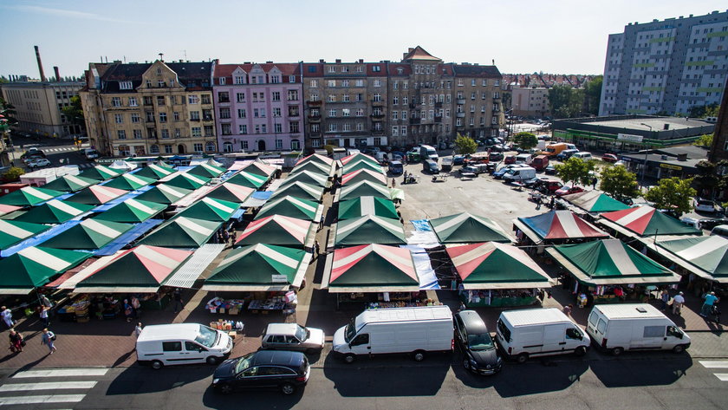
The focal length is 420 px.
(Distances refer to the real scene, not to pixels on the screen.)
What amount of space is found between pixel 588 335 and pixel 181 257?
66.8 feet

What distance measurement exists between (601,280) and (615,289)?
1550 mm

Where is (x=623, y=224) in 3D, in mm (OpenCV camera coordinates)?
(17501, 1286, 28047)

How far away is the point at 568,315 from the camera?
19.5 metres

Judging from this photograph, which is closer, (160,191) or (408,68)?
(160,191)

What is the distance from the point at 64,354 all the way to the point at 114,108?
175ft

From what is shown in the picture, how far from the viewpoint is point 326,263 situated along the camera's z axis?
2238 centimetres

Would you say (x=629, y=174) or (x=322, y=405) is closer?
(x=322, y=405)

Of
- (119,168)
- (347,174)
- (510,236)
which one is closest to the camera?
(510,236)

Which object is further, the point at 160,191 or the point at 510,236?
the point at 160,191

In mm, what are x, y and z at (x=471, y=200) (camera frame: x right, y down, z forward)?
(10570, -425, 40750)

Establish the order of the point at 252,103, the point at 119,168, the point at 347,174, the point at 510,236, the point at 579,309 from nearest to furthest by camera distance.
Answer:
the point at 579,309
the point at 510,236
the point at 347,174
the point at 119,168
the point at 252,103

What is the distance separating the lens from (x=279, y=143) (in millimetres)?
65938

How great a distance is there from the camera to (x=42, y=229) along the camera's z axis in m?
27.8

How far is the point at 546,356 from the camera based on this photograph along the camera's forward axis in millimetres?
17125

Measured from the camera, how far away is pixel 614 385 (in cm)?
1555

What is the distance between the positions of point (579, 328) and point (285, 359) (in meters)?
12.0

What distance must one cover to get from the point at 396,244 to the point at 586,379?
38.3 ft

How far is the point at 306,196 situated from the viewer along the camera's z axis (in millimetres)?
33438

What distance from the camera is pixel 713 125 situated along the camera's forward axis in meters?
70.9

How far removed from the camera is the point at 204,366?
55.4 feet

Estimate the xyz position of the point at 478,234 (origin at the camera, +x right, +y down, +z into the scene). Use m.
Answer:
(7.01, 1.80, 25.39)

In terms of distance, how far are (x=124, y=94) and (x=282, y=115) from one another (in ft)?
74.5
